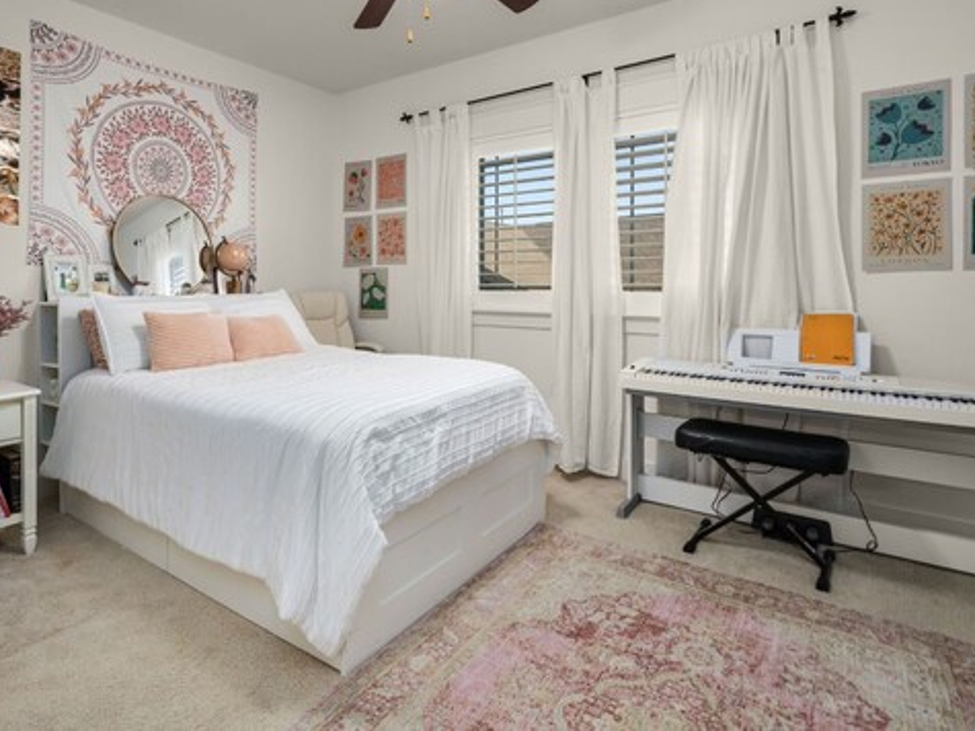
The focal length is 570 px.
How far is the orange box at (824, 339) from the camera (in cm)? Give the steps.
Endpoints: (798, 339), (855, 339)
Actual size ≈ 26.5 cm
Apparent size = 855 - 798 = 57 px
Depth = focal length · actual size / apparent size = 570 · 26.5 / 57 = 265.0 cm
